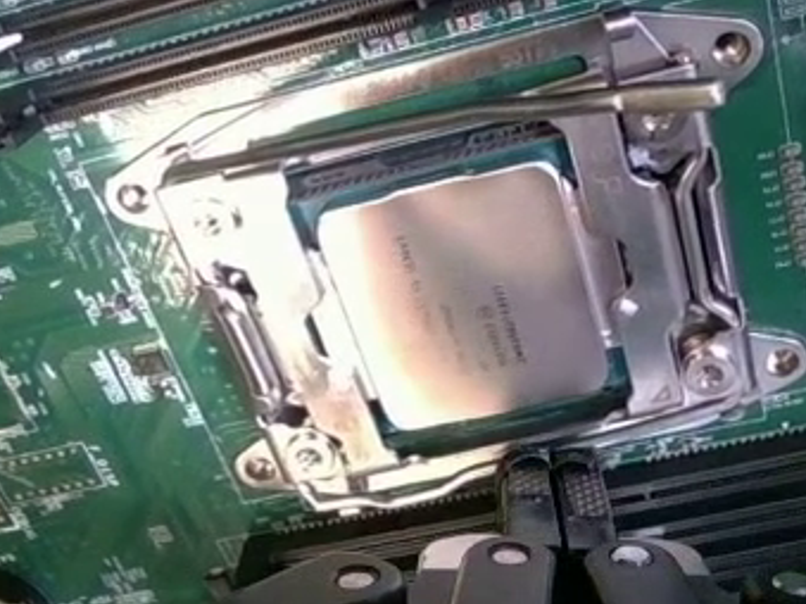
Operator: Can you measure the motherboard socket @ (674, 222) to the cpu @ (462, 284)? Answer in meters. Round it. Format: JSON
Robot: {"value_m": 0.03}
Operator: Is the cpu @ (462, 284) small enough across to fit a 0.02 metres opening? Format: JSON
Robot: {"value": false}
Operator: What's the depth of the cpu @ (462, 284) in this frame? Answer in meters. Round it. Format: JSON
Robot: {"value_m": 0.15}
